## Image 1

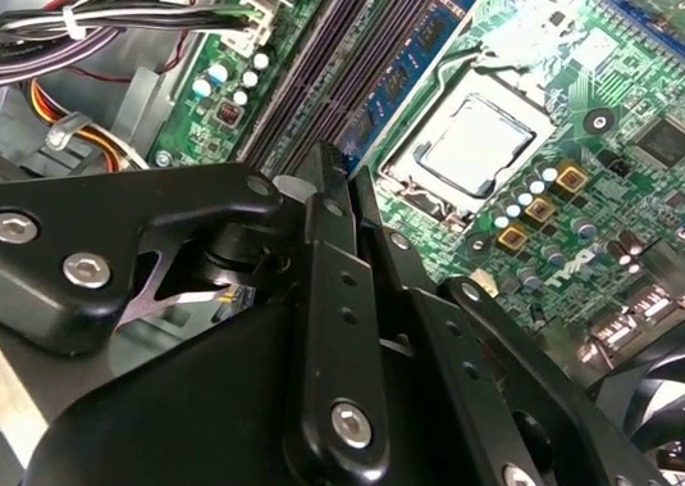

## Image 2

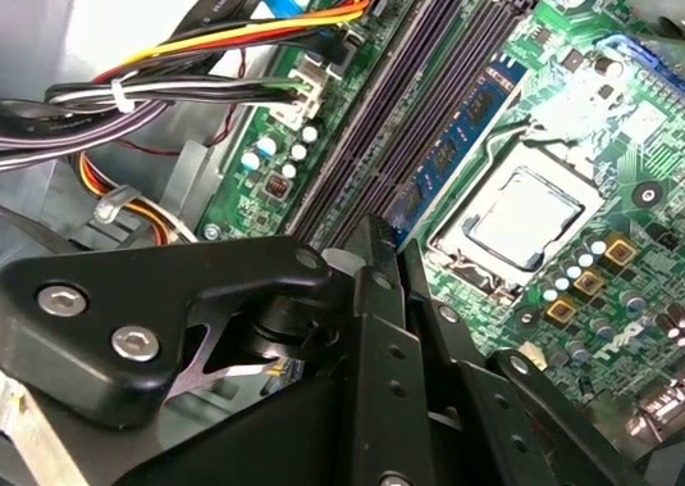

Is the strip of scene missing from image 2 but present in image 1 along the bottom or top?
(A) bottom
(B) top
(A)
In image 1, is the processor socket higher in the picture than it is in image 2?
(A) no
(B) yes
(B)
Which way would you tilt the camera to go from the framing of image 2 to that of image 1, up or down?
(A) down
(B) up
(A)
